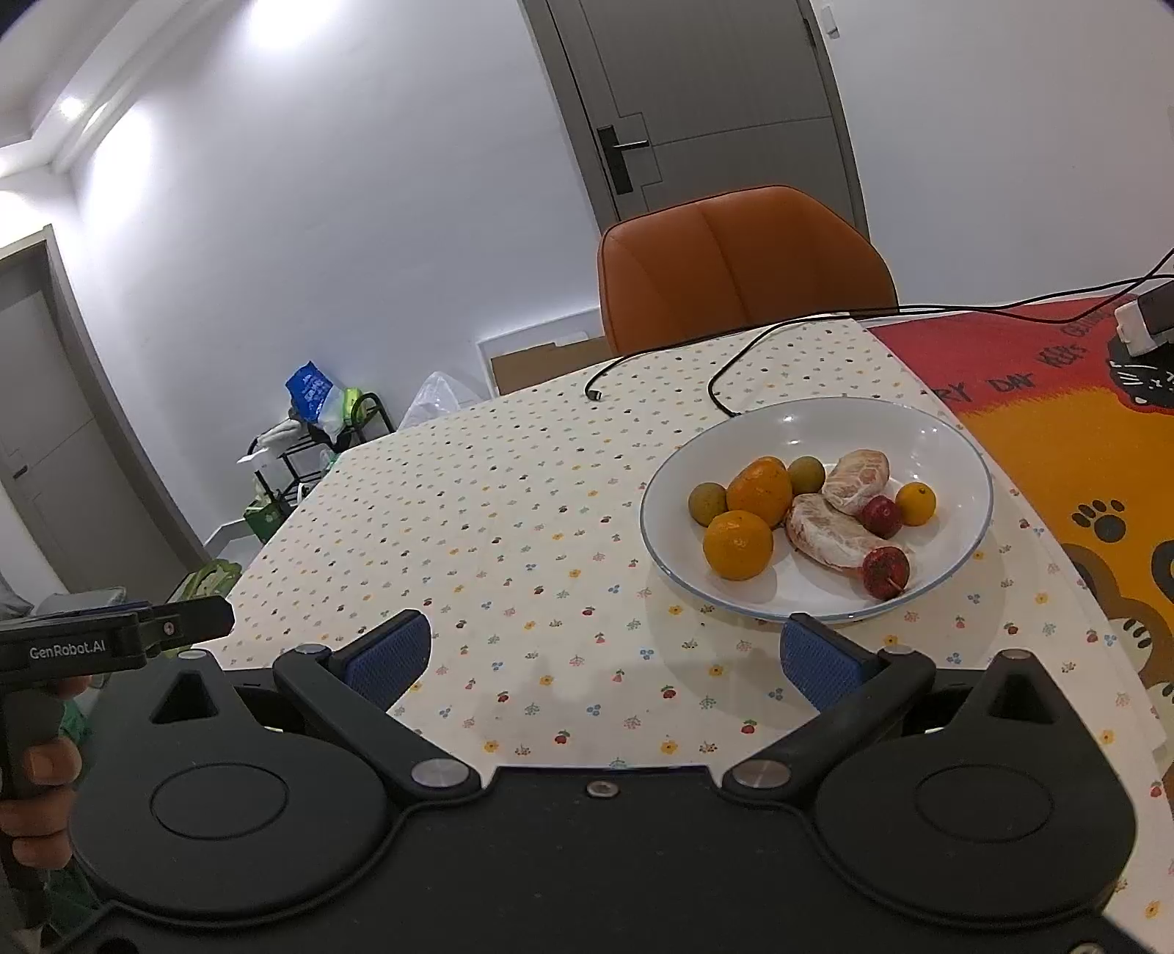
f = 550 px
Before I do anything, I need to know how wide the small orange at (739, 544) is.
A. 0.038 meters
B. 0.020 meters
A
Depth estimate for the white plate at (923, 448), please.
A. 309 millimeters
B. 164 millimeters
A
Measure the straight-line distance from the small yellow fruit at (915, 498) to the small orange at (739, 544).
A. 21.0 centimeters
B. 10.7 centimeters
B
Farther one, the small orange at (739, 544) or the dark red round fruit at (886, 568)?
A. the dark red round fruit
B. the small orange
B
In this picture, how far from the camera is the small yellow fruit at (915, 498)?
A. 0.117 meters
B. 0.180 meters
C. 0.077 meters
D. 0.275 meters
D
